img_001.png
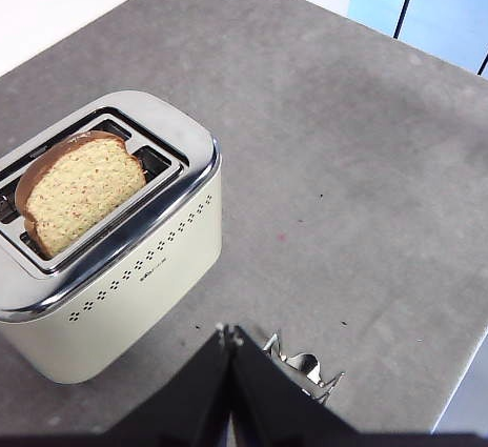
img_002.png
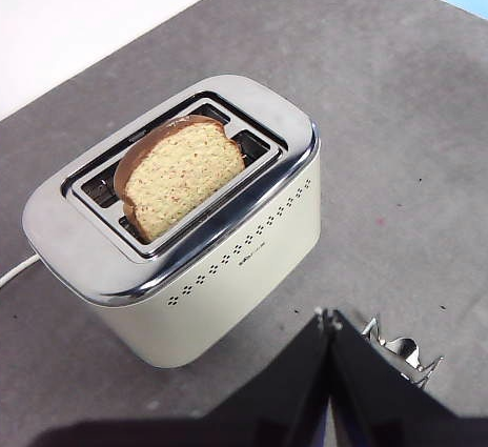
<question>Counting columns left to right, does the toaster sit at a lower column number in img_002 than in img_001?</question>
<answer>no</answer>
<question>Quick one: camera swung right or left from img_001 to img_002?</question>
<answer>left</answer>
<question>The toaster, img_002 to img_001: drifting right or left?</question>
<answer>left</answer>
